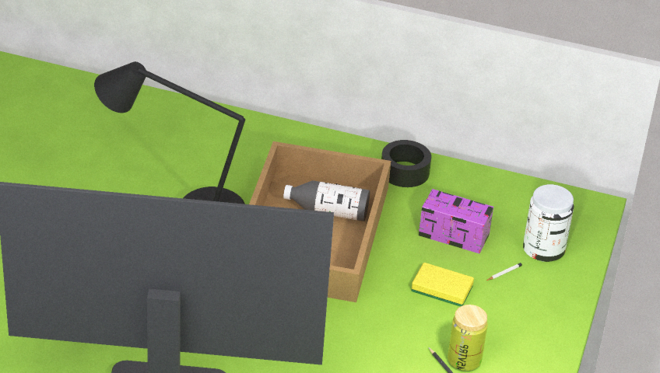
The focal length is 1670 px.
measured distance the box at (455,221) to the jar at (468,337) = 1.2 feet
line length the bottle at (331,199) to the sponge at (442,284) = 1.0 feet
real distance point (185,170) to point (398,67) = 1.8 feet
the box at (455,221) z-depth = 11.3 feet
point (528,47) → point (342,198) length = 1.8 feet
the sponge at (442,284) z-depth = 11.0 feet
